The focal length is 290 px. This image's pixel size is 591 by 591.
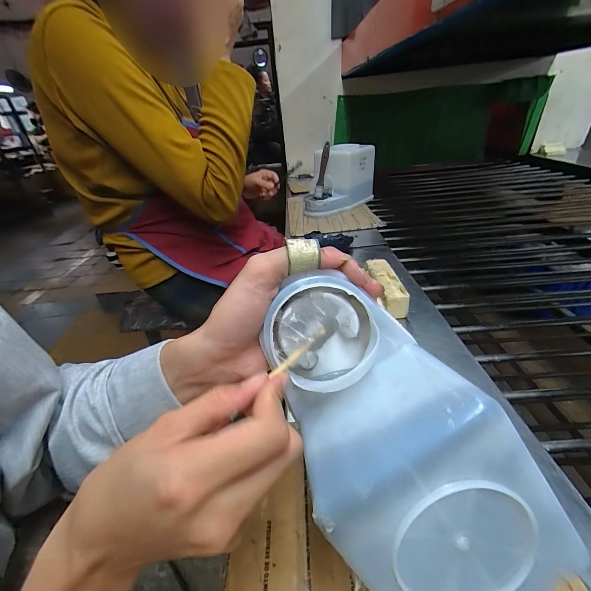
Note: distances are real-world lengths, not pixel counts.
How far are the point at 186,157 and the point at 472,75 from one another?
50.30 inches

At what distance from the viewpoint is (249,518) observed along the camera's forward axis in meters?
0.232

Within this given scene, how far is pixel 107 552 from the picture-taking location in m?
0.133

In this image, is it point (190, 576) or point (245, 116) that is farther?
point (245, 116)

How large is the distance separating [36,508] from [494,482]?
1.124 ft

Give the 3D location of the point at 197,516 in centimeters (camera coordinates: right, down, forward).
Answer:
(-4.1, 9.2, 12.0)

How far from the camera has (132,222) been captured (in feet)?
1.759

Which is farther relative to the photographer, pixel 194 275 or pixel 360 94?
pixel 360 94

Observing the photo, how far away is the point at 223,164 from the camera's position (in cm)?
44.6

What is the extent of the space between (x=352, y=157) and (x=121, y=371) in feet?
2.684

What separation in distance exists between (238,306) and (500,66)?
1.522 meters

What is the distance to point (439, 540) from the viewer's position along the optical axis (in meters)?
0.129

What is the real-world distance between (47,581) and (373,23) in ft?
3.735

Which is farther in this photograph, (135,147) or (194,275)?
(194,275)

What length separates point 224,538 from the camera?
0.123 m

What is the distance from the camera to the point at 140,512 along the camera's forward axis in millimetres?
123

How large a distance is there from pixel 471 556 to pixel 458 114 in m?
1.460

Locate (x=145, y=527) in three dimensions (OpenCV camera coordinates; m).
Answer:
(-0.064, 0.099, 0.123)

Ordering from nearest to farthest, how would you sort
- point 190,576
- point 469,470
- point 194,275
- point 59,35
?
point 469,470 → point 190,576 → point 59,35 → point 194,275

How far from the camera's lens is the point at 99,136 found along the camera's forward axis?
42.2 cm

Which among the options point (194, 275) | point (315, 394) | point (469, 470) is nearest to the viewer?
point (469, 470)

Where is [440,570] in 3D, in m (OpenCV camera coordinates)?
(0.065, 0.125, 0.130)

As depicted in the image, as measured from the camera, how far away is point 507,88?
117.0 centimetres
